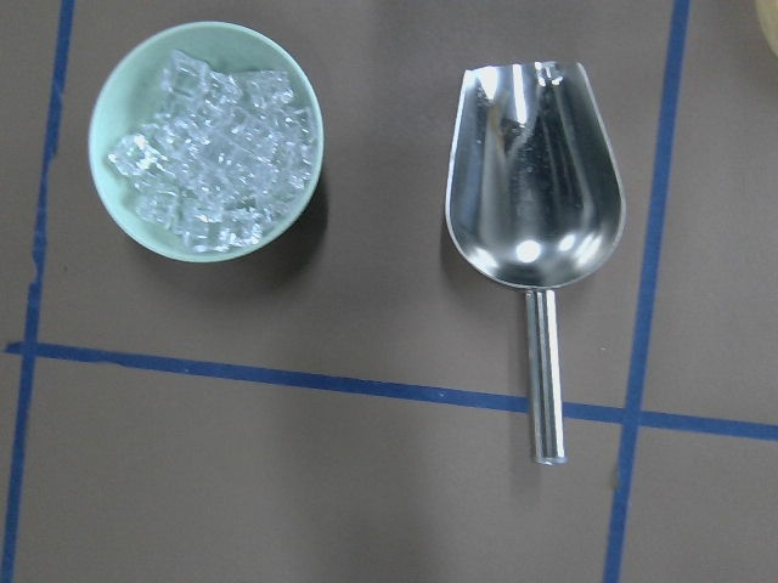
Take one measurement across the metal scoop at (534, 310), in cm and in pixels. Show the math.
Physical size ≈ 24.5 cm
Opposite edges: (534, 63), (534, 457)
Apparent size = 457 - 63 = 394 px
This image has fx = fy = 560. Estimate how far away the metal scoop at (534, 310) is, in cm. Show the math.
Depth = focal length * physical size / apparent size = 560 * 24.5 / 394 = 34.8 cm
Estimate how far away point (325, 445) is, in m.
0.372
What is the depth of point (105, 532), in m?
0.386
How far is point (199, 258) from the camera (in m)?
0.326
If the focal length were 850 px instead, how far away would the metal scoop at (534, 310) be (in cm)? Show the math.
Depth = focal length * physical size / apparent size = 850 * 24.5 / 394 = 52.9 cm
